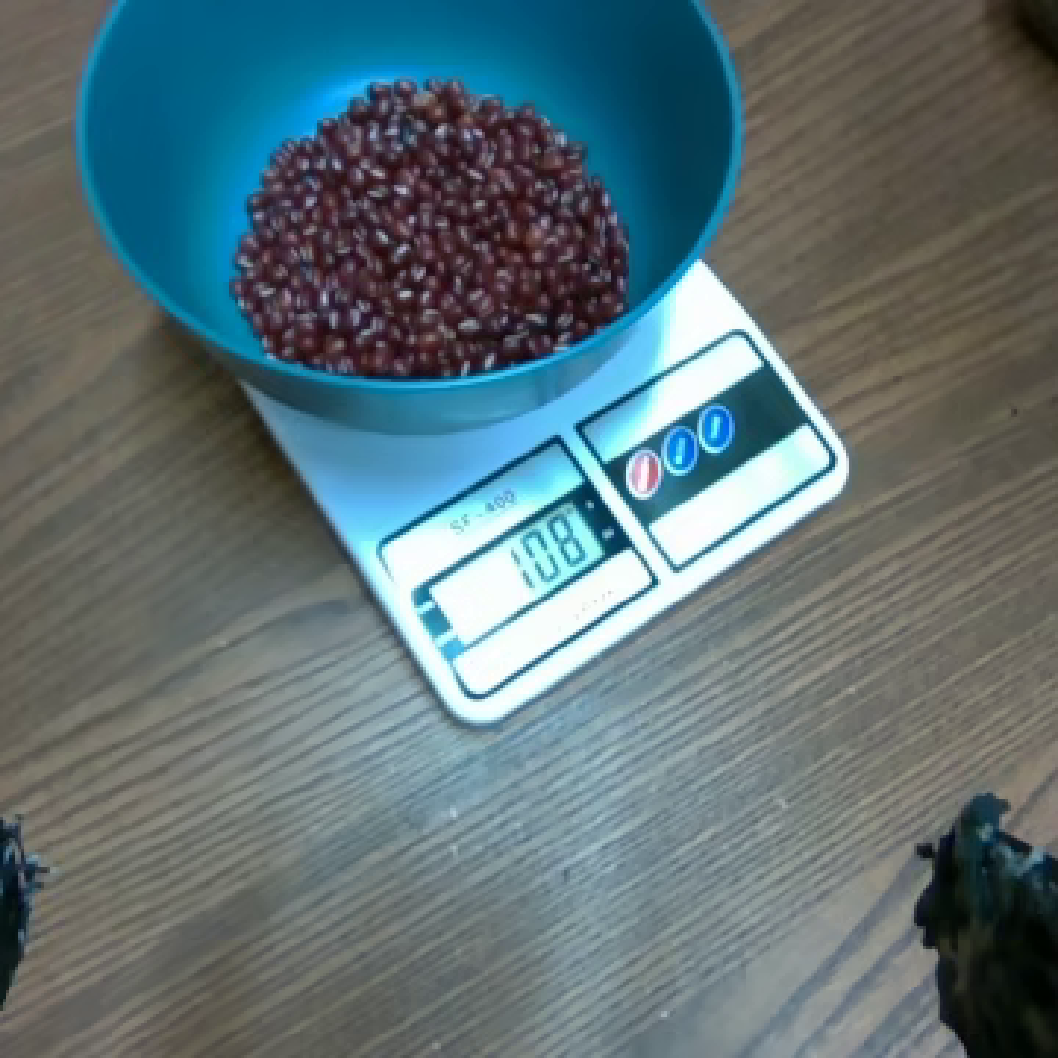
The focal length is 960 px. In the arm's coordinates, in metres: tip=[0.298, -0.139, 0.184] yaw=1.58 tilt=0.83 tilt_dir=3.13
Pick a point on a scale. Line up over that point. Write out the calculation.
Scale: at (559, 559)
Going straight down, the gripper lands at: (468, 891)
Offset right in the image: about 0.026 m
Offset up in the image: about 0.095 m
Image right, in the arm's axes = (cos(yaw), sin(yaw)) = (cos(1.58), sin(1.58)) = (-0.009, 1.000)
Image up, in the arm's axes = (-sin(yaw), cos(yaw)) = (-1.000, -0.009)
Move = offset right * image right + offset up * image up = 0.026 * (-0.009, 1.000) + 0.095 * (-1.000, -0.009) = (-0.095, 0.025) m
New position = tip + move = (0.298, -0.139) + (-0.095, 0.025) = (0.203, -0.114) m
Distance to move = sqrt((-0.095)^2 + 0.025^2) = 0.098 m
Lined up to begin with (within 0.02 m)? 0.098 >= 0.02, so no
